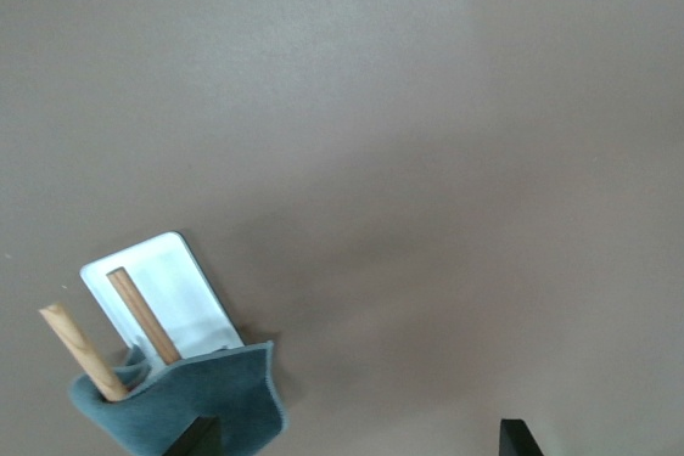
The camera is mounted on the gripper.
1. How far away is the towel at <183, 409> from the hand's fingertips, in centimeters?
32.2
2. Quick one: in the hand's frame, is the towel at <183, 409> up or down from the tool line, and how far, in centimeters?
10.3 down
